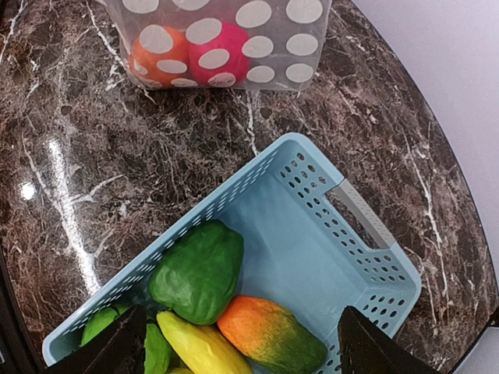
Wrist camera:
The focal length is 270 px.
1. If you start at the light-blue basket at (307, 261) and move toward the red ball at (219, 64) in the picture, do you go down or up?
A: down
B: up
B
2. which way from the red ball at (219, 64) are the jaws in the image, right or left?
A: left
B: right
B
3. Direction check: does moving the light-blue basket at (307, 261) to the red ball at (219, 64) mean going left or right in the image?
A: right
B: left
B
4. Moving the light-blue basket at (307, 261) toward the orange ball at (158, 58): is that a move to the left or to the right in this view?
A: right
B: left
B
